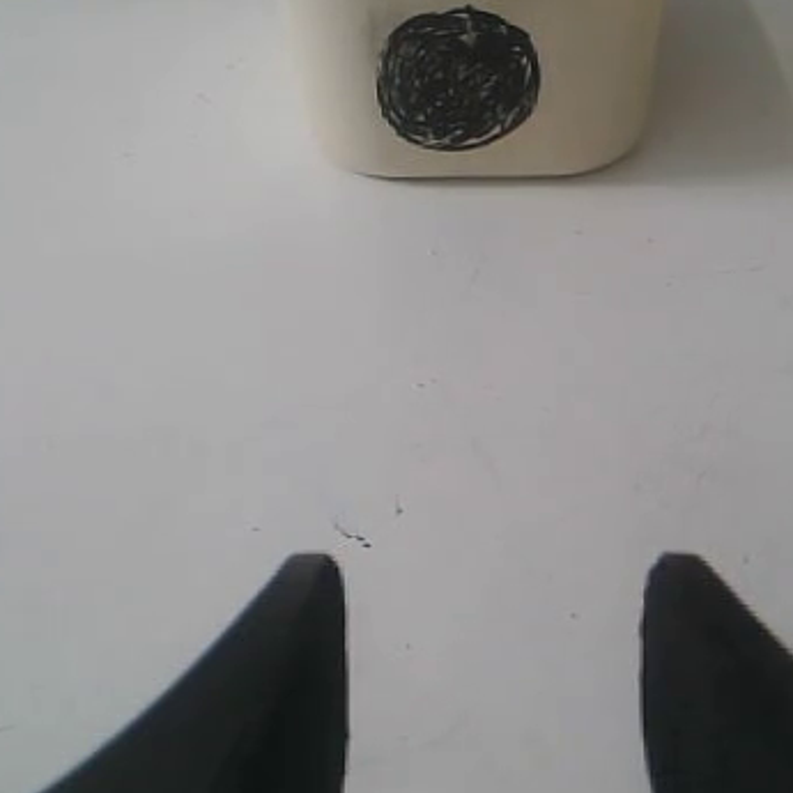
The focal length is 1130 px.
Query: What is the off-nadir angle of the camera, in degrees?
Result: Roughly 50 deg.
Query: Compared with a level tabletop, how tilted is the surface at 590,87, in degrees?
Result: Roughly 83 deg.
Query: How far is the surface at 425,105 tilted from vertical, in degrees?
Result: Roughly 7 deg.
